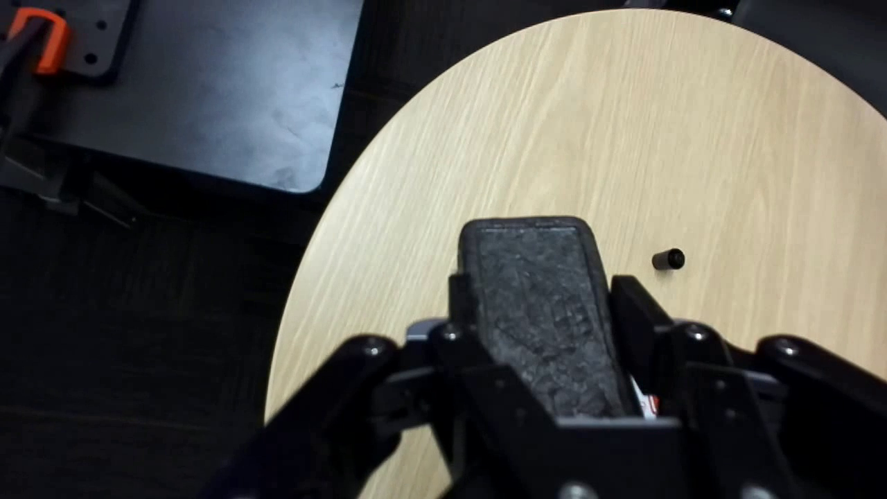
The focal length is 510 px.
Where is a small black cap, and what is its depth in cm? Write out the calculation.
Pixel: (669, 260)
Edge pixels: (651, 260), (684, 258)
Span in the image = sqrt((684 - 651)**2 + (260 - 258)**2) = 33 px
Actual span ~ 2.7 cm
Distance = focal length * actual span / span in the image = 510 * 2.7 / 33 = 41.7 cm
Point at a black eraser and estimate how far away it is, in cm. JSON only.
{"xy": [537, 309], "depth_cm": 15.6}
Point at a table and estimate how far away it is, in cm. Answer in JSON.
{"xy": [727, 138], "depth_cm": 49.7}
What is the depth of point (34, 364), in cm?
94.5
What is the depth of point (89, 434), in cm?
94.9
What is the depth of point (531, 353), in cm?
14.8
